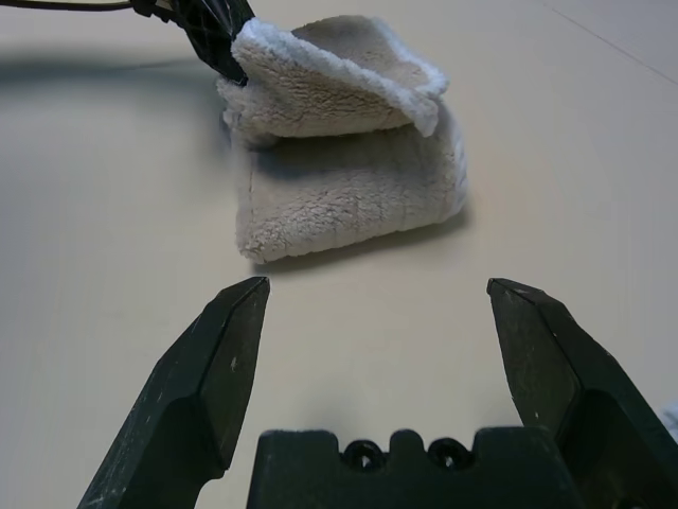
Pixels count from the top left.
Query: How far does the camera sit from the towel at [350, 169] in cm? Number only.
Result: 22.3
Query: Which would the camera see as farther away: pixel [159, 287] or pixel [104, 386]?
Result: pixel [159, 287]
Query: pixel [663, 303] further from lens than pixel [60, 386]
Result: yes
Query: Which is farther away in this picture, pixel [470, 122] or pixel [202, 188]?
Result: pixel [470, 122]
Query: For this image, determine the depth of pixel [606, 202]. [cm] Number only.
Result: 27.6
